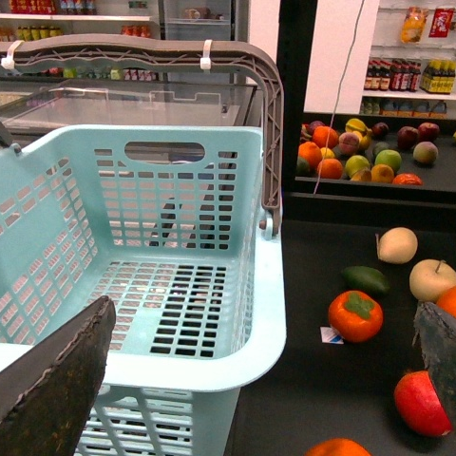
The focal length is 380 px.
Compared with the fingertips, the pale turquoise slotted plastic basket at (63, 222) sits off to the side by 22.4 cm to the left.
From the wrist cam's viewpoint, getting the tool on the dark basket handle means going up.
Along where the gripper points, the separation between its tips and the dark basket handle is 22.9 cm.
Compared with the fingertips, the dark basket handle sits off to the side by 8.9 cm to the left.
The gripper's remaining advance to be level with the pale turquoise slotted plastic basket is 35.2 cm.
